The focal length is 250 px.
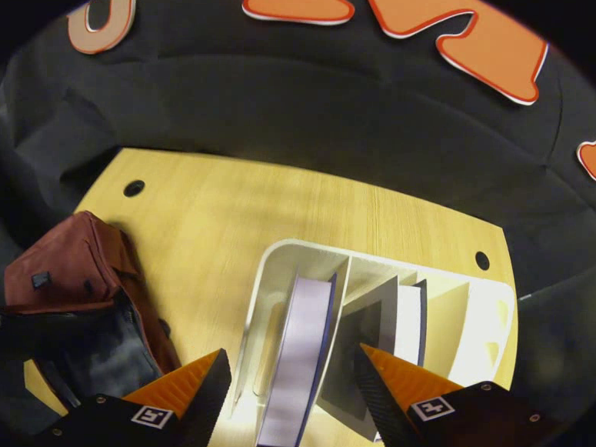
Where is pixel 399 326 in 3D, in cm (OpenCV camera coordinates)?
(7.7, 8.4, 15.9)

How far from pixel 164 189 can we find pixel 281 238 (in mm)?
280

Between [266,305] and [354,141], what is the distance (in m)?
0.34

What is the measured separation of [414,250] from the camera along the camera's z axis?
1.557ft

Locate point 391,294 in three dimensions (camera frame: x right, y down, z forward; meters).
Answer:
(0.076, 0.063, 0.183)

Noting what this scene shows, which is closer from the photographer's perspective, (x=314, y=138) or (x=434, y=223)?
(x=314, y=138)

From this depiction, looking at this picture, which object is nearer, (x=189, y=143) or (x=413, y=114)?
(x=413, y=114)

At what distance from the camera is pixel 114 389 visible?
20.9 cm

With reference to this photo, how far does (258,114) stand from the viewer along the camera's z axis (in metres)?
0.36

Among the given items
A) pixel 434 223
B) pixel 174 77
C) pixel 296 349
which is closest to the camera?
pixel 296 349

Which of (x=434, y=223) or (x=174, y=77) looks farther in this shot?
(x=434, y=223)

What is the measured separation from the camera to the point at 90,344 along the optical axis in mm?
237

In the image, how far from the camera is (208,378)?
0.10 m

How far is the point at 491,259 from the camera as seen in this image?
493 millimetres

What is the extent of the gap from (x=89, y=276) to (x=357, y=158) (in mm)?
502

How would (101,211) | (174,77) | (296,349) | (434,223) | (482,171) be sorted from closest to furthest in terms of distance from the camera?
(296,349), (174,77), (482,171), (101,211), (434,223)

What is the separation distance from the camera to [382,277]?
0.27 meters

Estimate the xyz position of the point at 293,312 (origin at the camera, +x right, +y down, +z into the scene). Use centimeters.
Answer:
(-0.3, 7.0, 16.2)

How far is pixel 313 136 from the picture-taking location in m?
0.40

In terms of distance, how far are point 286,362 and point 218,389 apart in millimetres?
58

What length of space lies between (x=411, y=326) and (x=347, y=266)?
95 mm

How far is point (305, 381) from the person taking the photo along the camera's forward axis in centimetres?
14.1

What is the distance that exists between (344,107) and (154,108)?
334 millimetres
